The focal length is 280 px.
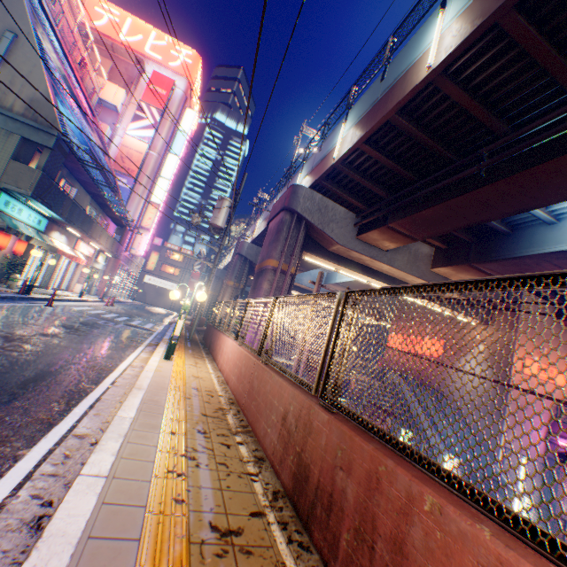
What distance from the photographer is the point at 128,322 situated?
1645 cm

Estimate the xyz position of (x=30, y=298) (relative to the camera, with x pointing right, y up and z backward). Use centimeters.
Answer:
(-1179, -68, -1322)

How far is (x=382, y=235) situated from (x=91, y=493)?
14581mm

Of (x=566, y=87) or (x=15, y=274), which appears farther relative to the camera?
(x=15, y=274)

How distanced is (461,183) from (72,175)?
2080 centimetres

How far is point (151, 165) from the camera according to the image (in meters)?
33.9

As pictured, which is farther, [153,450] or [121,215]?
[121,215]

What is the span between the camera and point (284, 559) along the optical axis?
7.11ft

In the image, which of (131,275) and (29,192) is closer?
(29,192)

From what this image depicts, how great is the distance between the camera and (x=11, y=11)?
12344 mm

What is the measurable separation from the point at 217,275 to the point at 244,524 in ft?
156

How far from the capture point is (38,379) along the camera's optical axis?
4.69 m

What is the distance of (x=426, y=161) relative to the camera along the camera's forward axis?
10883 millimetres

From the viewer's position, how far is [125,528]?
2.03 m

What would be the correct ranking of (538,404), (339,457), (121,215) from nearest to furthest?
1. (339,457)
2. (538,404)
3. (121,215)

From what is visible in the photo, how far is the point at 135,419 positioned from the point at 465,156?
12307 millimetres

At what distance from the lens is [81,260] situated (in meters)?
20.4

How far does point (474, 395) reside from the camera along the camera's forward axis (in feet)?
65.6

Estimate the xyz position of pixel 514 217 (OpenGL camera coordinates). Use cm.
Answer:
(1029, 294, -1264)

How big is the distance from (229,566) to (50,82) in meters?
19.8

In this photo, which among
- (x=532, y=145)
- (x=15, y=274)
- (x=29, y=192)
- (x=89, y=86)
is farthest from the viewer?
(x=89, y=86)

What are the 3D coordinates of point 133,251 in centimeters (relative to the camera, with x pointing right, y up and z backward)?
(-1808, 389, -3412)

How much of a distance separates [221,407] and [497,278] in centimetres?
502
